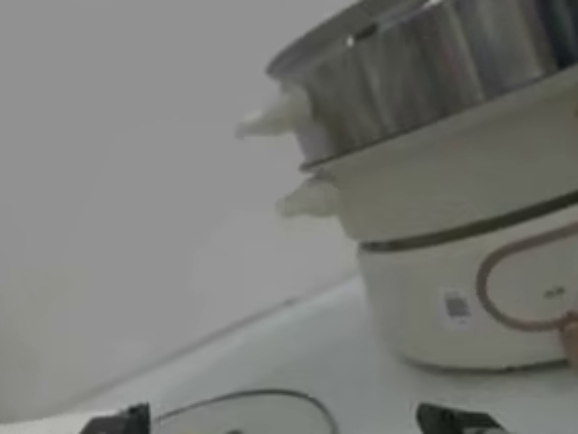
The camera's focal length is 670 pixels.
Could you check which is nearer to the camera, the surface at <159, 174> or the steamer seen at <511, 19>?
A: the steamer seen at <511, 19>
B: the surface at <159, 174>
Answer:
A
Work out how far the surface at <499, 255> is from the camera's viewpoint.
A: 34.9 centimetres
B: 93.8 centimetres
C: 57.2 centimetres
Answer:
A
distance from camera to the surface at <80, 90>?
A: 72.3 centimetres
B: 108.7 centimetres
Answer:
A
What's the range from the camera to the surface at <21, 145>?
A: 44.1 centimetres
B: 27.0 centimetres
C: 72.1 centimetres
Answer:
C
